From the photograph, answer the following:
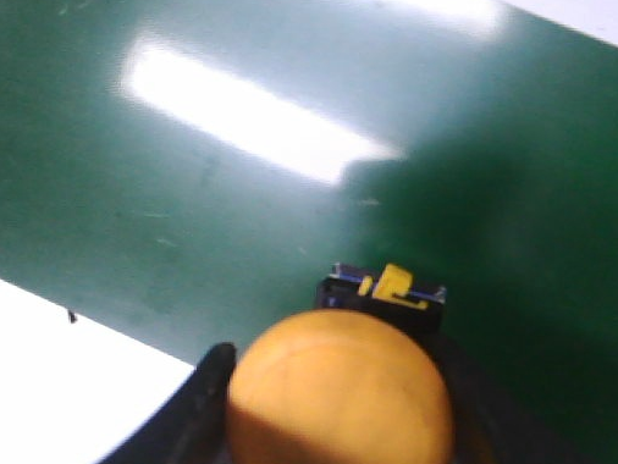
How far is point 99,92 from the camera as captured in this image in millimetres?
207

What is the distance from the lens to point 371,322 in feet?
0.32

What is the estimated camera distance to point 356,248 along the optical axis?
0.20 m

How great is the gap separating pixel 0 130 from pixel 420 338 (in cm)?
17.5

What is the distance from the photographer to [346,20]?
0.19m

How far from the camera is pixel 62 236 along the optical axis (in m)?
0.21

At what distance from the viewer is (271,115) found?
0.20m

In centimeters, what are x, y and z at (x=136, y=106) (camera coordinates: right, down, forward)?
(-5.9, -4.2, 20.6)

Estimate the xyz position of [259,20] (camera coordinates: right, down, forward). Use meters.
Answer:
(-0.016, -0.069, 0.196)

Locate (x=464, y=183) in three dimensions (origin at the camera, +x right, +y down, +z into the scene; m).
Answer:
(0.050, -0.015, 0.191)

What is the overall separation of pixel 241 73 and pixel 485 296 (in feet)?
0.35

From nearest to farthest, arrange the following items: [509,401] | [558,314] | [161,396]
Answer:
[509,401] → [558,314] → [161,396]

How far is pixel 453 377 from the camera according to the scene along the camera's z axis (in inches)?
3.72

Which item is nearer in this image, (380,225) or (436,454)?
(436,454)

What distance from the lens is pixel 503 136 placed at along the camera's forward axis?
187 mm

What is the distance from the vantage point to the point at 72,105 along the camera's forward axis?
0.21m

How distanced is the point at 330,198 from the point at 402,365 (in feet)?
0.36

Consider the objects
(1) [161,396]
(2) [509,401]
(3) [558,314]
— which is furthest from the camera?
(1) [161,396]

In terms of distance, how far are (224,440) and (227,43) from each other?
141mm

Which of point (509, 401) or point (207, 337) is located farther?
point (207, 337)

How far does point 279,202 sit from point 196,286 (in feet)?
0.14

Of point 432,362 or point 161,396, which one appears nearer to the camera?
point 432,362

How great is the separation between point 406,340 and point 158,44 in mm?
147
